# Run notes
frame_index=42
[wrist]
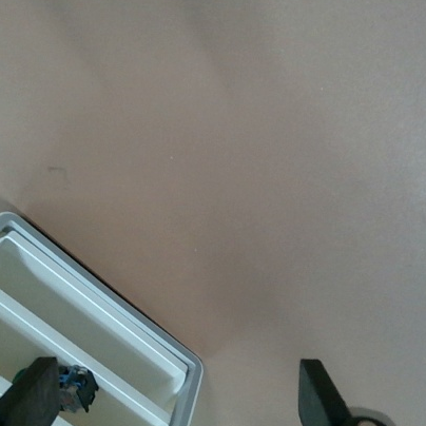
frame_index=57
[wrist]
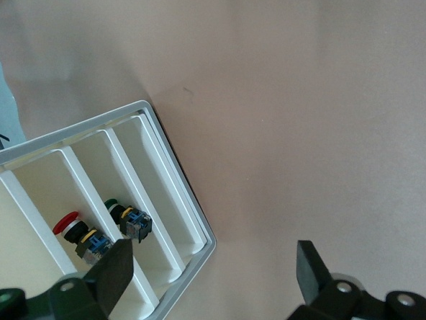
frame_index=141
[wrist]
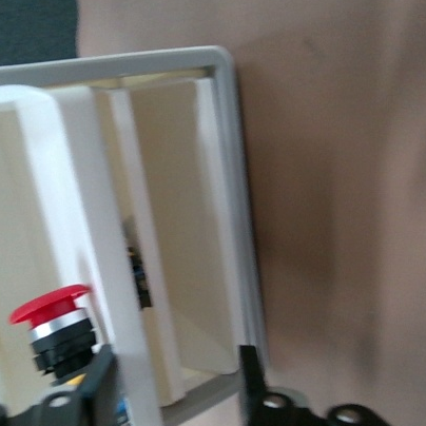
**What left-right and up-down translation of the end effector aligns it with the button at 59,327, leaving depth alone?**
Roughly 4.8cm to the left and 2.2cm up.

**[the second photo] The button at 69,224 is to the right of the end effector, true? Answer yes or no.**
No.

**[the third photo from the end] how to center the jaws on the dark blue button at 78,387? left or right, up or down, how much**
11.1cm to the left and 11.0cm down to line up with the dark blue button at 78,387.

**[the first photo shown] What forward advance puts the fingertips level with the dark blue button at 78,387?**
21.5cm ahead.

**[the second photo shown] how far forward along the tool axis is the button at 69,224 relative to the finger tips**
Still 19.9cm.

